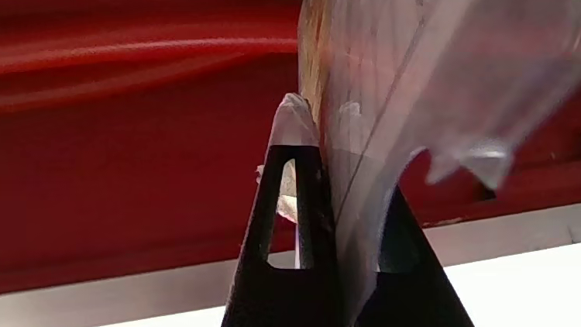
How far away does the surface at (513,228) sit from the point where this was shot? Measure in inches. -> The depth is 10.8 inches.
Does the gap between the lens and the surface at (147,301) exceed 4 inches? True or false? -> True.
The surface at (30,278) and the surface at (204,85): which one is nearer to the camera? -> The surface at (30,278) sits closer.
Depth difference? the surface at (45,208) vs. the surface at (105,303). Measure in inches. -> by 1.5 inches
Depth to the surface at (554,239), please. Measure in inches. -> It's 10.8 inches away.
